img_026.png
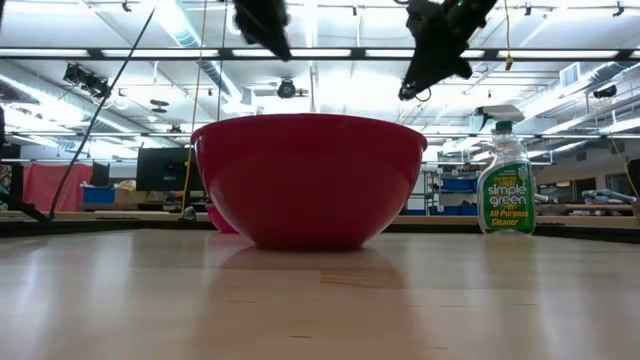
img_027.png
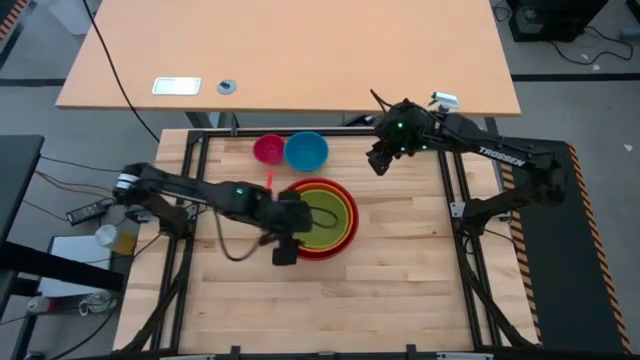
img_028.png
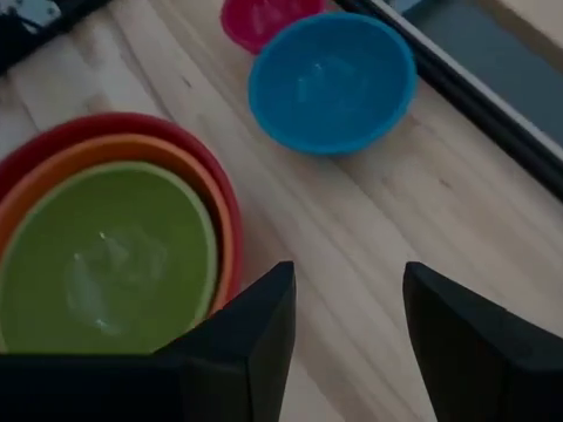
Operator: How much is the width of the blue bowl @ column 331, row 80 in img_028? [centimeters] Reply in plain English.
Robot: Around 15.3 cm across.
